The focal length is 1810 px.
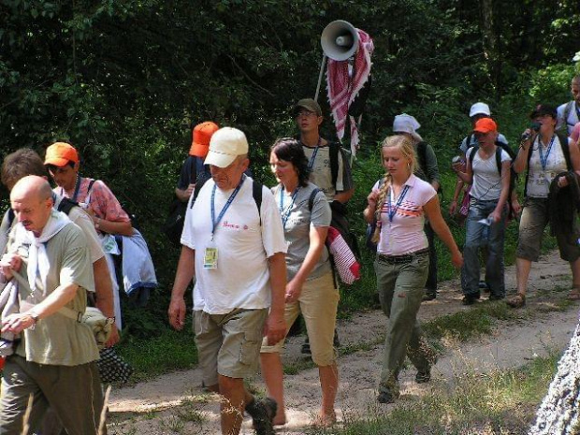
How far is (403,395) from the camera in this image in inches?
508

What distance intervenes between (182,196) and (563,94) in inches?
929

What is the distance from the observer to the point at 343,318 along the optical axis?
19.0 m

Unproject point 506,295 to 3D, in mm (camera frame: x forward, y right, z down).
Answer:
(19930, 2382, 854)

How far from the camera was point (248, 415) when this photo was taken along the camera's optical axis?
12.5 meters

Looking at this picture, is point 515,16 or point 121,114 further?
point 515,16

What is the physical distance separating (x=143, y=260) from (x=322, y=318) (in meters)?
1.34

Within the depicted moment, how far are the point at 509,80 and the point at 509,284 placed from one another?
20.9 m

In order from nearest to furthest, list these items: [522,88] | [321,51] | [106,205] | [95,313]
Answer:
[95,313]
[106,205]
[321,51]
[522,88]

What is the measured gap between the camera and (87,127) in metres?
15.9

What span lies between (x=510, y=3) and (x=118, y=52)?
25.6 meters

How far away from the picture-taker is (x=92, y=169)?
55.7 ft

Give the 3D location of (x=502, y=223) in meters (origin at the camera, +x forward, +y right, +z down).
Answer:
(19.25, 2.26, 0.06)

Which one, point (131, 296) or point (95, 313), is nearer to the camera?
point (95, 313)

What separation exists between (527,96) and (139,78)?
20911 millimetres

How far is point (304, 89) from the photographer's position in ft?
72.7

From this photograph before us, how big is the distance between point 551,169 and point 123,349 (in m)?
4.93

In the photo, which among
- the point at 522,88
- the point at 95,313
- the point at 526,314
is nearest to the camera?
the point at 95,313

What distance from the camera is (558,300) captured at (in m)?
19.0

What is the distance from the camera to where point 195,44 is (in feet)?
61.6

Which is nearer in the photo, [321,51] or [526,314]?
[526,314]

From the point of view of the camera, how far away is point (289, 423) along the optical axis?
39.9 ft

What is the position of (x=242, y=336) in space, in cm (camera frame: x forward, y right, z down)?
(1013, -26, 66)
